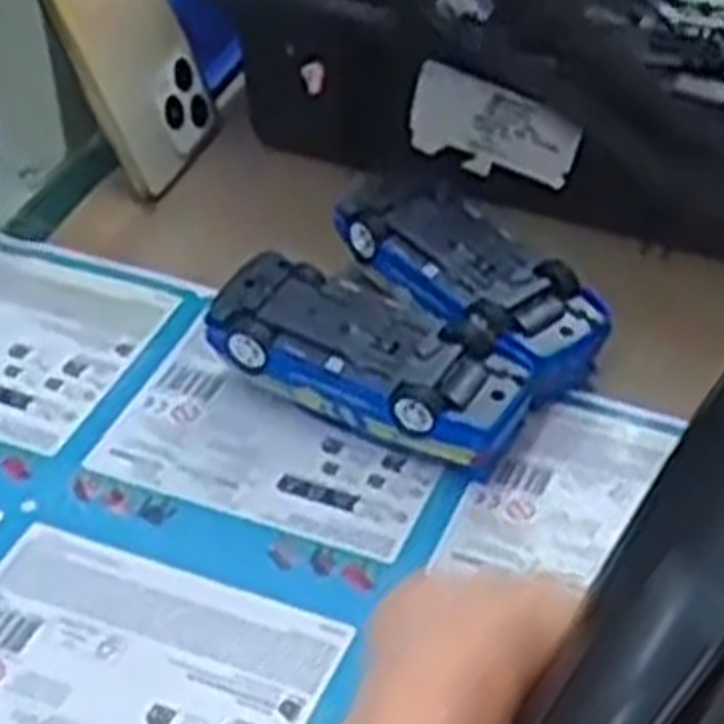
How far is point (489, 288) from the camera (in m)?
0.58
